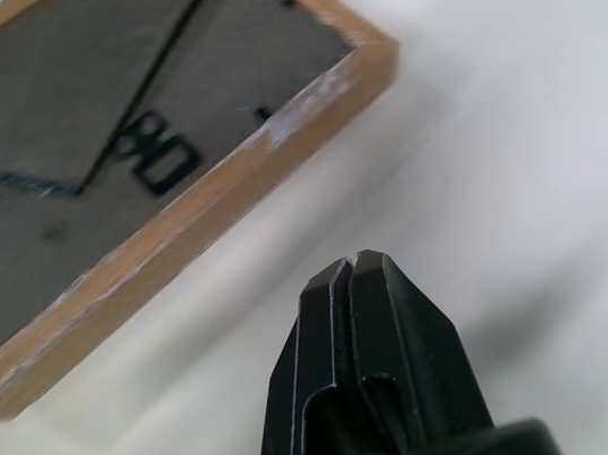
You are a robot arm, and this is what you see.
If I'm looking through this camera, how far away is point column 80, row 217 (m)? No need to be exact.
around 0.13 m
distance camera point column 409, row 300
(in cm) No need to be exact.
around 7 cm
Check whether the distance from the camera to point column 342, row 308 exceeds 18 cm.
no
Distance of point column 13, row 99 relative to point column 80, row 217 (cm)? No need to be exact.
around 5 cm
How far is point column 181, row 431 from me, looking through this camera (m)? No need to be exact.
around 0.13 m
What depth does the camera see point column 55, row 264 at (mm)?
around 129 mm
